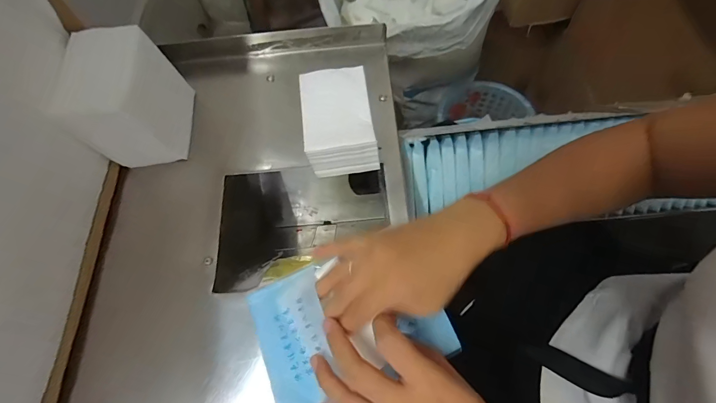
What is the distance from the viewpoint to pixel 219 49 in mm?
423

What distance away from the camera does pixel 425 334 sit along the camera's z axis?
0.938 feet

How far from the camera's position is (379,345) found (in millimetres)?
232

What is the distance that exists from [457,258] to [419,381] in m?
0.088

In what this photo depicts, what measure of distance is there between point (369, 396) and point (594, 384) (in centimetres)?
22.2

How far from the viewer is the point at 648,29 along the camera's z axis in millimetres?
661

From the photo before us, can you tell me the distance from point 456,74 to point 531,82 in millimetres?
317

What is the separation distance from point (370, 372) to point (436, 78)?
0.830 metres

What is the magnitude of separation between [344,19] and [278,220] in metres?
0.672

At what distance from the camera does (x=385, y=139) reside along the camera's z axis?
374mm

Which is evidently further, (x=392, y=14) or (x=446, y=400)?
(x=392, y=14)

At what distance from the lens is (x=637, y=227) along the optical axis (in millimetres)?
469

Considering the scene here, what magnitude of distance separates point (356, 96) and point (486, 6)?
418mm

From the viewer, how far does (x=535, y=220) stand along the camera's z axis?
28.1 cm

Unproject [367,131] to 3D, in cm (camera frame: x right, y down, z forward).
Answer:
(0.9, -6.6, 31.7)

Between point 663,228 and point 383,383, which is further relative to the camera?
point 663,228

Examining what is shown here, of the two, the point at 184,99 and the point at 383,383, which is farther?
the point at 184,99

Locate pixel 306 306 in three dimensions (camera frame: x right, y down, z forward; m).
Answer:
(-0.045, 0.090, 0.287)

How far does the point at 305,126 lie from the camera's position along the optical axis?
32.4 centimetres

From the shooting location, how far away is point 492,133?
39.9 centimetres

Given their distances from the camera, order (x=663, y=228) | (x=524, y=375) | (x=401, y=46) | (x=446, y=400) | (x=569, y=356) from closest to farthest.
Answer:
(x=446, y=400) < (x=569, y=356) < (x=524, y=375) < (x=663, y=228) < (x=401, y=46)

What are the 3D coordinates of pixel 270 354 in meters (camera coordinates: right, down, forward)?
(-0.076, 0.134, 0.290)

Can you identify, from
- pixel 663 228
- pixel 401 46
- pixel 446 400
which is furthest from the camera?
pixel 401 46
